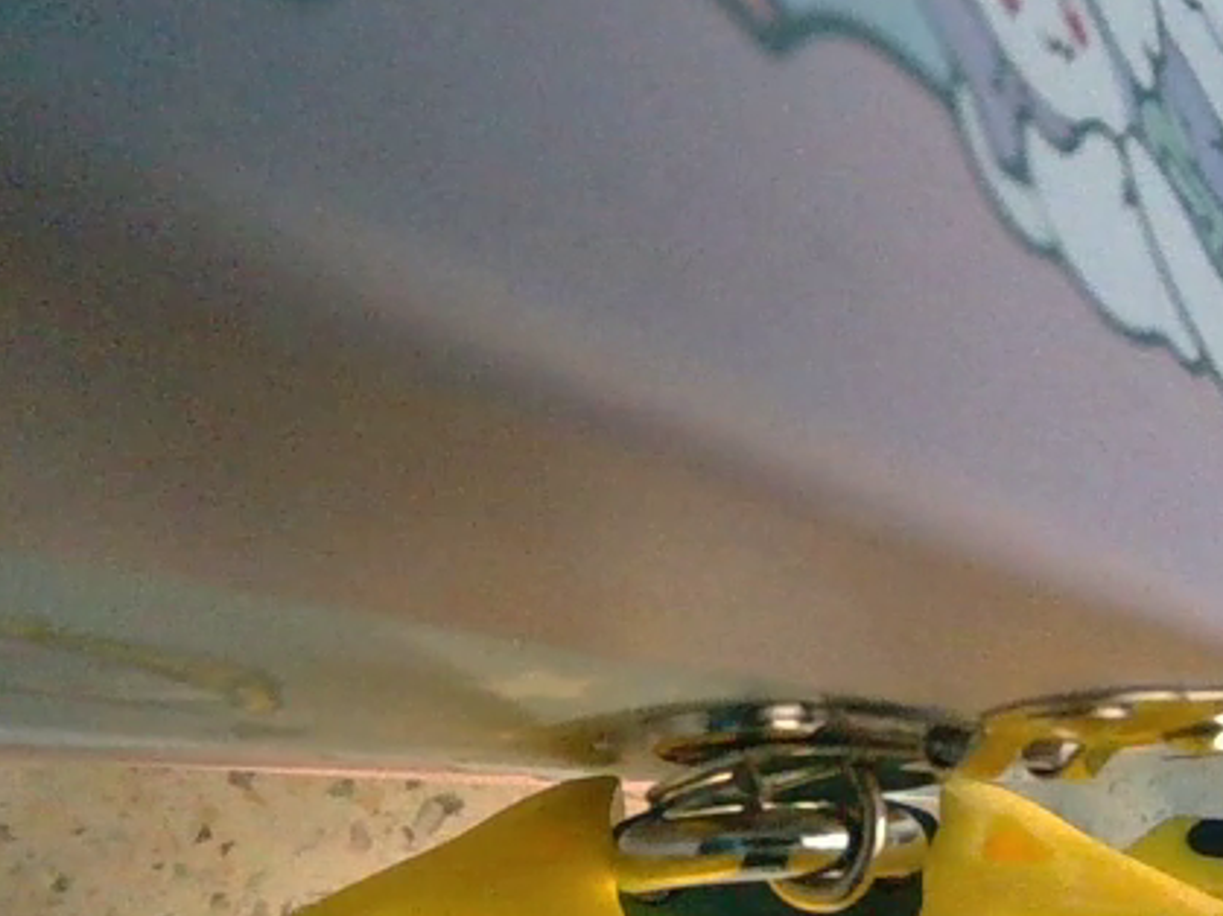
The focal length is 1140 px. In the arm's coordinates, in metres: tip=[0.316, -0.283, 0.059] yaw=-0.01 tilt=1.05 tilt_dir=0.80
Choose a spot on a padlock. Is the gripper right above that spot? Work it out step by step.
Padlock: pixel (754, 844)
Going straight down, the gripper lands at: (774, 856)
Offset right in the image ≈ -0.012 m
Offset up in the image ≈ 0.003 m
Image right, in the arm's axes = (cos(yaw), sin(yaw)) = (cos(-0.01), sin(-0.01)) = (1.000, -0.010)
Image up, in the arm's axes = (-sin(yaw), cos(yaw)) = (0.010, 1.000)
Move = offset right × image right + offset up × image up = -0.012 × (1.000, -0.010) + 0.003 × (0.010, 1.000) = (-0.012, 0.003) m
Target = tip + move = (0.316, -0.283) + (-0.012, 0.003) = (0.304, -0.280) m
Length of the move = √((-0.012)² + 0.003²) = 0.012 m
Lined up (within 0.02 m)? 0.012 < 0.02, so yes
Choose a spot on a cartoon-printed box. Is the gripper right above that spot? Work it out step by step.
Cartoon-printed box: pixel (704, 266)
Going straight down, the gripper lands at: (774, 856)
Offset right in the image ≈ -0.049 m
Offset up in the image ≈ 0.028 m
Image right, in the arm's axes = (cos(yaw), sin(yaw)) = (cos(-0.01), sin(-0.01)) = (1.000, -0.010)
Image up, in the arm's axes = (-sin(yaw), cos(yaw)) = (0.010, 1.000)
Move = offset right × image right + offset up × image up = -0.049 × (1.000, -0.010) + 0.028 × (0.010, 1.000) = (-0.049, 0.028) m
Target = tip + move = (0.316, -0.283) + (-0.049, 0.028) = (0.267, -0.255) m
Length of the move = √((-0.049)² + 0.028²) = 0.056 m
Lined up (within 0.02 m)? 0.056 ≥ 0.02, so no
